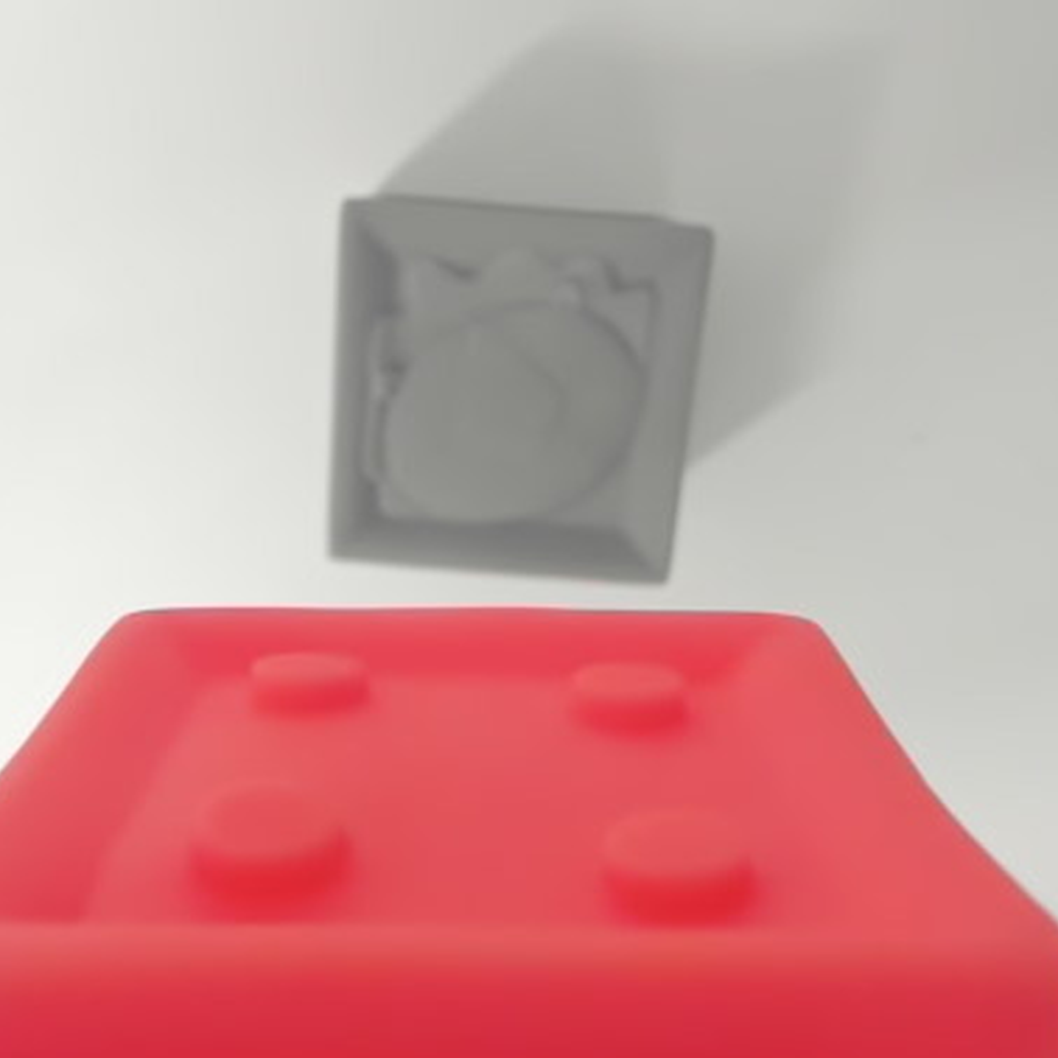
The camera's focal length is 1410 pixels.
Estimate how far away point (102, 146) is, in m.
0.252
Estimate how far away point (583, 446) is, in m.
0.214
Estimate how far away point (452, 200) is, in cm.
25.3
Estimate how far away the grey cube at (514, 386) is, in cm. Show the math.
True span ≈ 5.4 cm
Edges: (500, 567), (529, 207)
Apparent span = √((529 - 500)² + (567 - 207)²) = 361 px
Depth = focal length × true span / apparent span = 1410 × 5.4 / 361 = 21.1 cm
